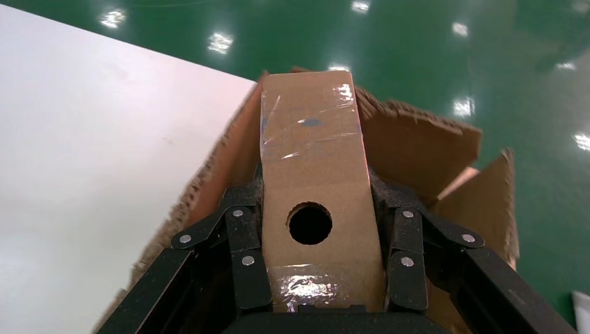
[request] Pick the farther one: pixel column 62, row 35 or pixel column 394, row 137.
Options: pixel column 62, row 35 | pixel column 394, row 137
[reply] pixel column 62, row 35
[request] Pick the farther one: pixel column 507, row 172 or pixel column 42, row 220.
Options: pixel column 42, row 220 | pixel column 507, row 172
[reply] pixel column 42, row 220
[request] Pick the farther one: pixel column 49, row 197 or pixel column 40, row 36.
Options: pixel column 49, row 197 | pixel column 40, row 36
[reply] pixel column 40, row 36
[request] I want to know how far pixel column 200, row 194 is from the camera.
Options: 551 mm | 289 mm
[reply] 289 mm
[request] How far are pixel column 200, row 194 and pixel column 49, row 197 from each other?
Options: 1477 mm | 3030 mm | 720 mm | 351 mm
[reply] 351 mm
